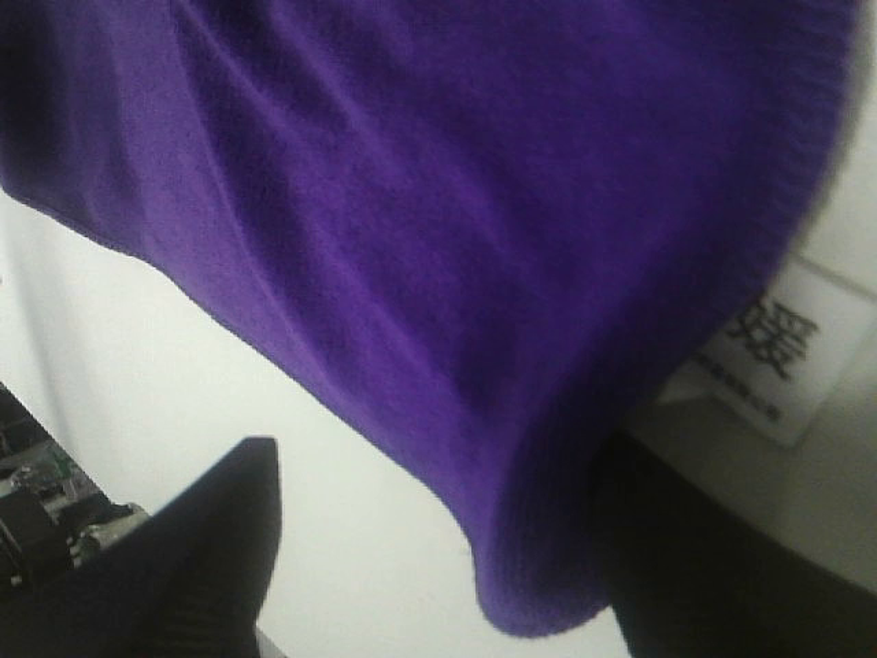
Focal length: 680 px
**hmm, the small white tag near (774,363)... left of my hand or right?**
Right, judging by the image.

